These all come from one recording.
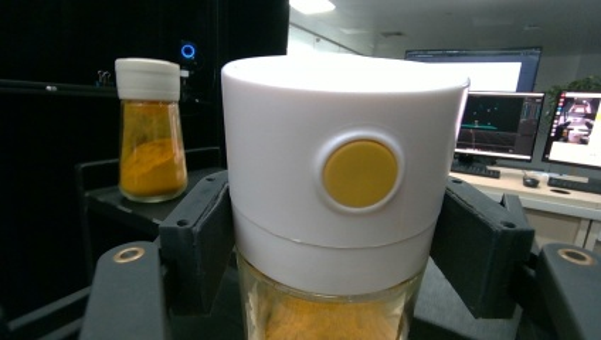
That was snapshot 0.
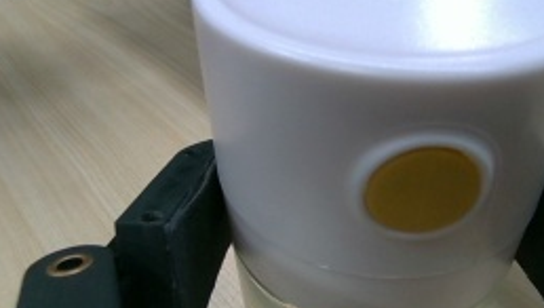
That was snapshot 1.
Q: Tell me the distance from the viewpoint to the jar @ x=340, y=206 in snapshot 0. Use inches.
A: about 2.5 inches
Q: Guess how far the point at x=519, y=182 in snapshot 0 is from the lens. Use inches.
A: about 54.7 inches
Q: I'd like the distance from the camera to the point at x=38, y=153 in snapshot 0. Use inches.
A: about 35.2 inches
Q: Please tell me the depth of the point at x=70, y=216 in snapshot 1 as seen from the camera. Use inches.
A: about 10.9 inches
